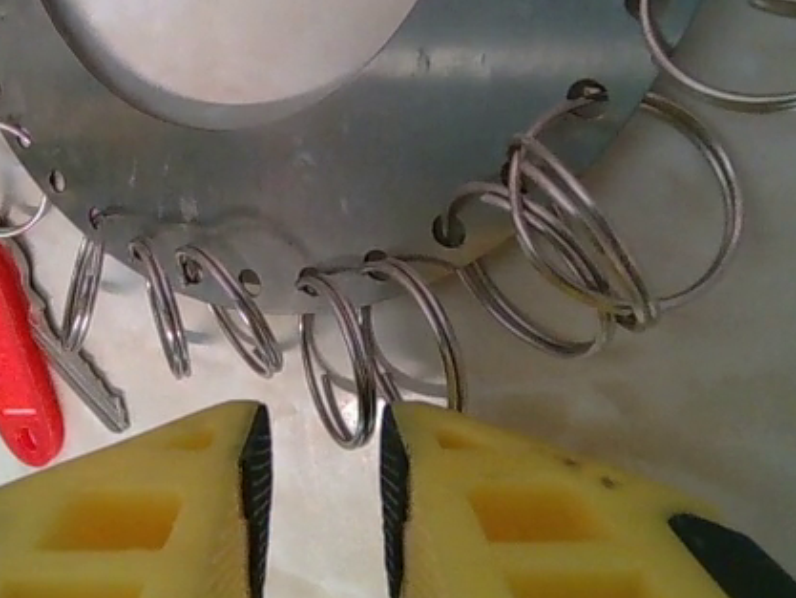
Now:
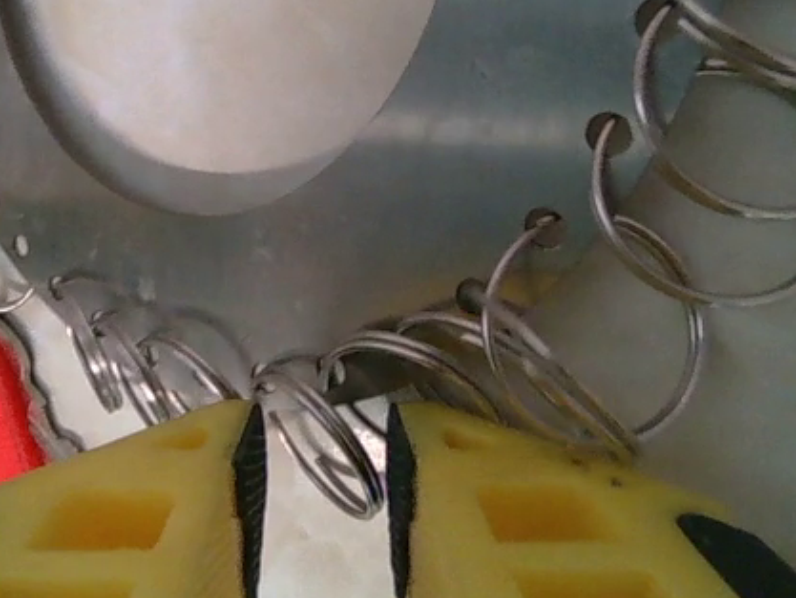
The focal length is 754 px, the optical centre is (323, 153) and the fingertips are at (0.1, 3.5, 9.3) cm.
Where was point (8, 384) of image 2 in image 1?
[8, 290]
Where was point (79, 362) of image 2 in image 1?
[76, 262]
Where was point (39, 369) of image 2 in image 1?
[37, 274]
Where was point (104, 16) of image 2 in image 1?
out of view
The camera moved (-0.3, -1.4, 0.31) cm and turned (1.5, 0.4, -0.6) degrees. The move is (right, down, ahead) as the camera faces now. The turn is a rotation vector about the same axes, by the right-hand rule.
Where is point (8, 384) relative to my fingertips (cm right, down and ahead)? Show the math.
Match in image 1: (8, 290)
Lens distortion: small
Corrected for the turn = (8, 290) rotated by (-1.5, -0.4, 0.6) degrees = (-1, 308)
Disparity in y = 308 − 384 = -76 px
Pixels from centre = 308 − 153 = 155 px
Depth = (focal length × move down − pixels from centre × move ahead) / disparity = (754 × (-1.4) − 155 × 0.31) / (-76) = (-1055.6 − 48.05) / (-76) = -1103.65 / (-76) = 14.5 cm
Right of the camera = (x − centre x) × depth / focal length = (8 − 323) × 14.5 / 754 = -6.1 cm
Down from the camera = (y − centre y) × depth / focal length = (384 − 153) × 14.5 / 754 = 4.4 cm
Offset = (right, down, depth) − fingertips = (-6.1, 4.4, 14.5) − (0.1, 3.5, 9.3) = (-6.2, 0.9, 5.2) cm
Between the fingers? no
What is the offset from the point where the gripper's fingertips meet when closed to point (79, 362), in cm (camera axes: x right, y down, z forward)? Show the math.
Match in image 1: (76, 262)
Lens distortion: small
Corrected for the turn = (76, 262) rotated by (-1.5, -0.4, 0.6) degrees = (68, 280)
Disparity in y = 280 − 362 = -82 px
Pixels from centre = 280 − 153 = 127 px
Depth = (focal length × move down − pixels from centre × move ahead) / disparity = (754 × (-1.4) − 127 × 0.31) / (-82) = (-1055.6 − 39.37) / (-82) = -1094.97 / (-82) = 13.4 cm
Right of the camera = (x − centre x) × depth / focal length = (79 − 323) × 13.4 / 754 = -4.3 cm
Down from the camera = (y − centre y) × depth / focal length = (362 − 153) × 13.4 / 754 = 3.7 cm
Offset = (right, down, depth) − fingertips = (-4.3, 3.7, 13.4) − (0.1, 3.5, 9.3) = (-4.4, 0.2, 4.1) cm
Between the fingers? no
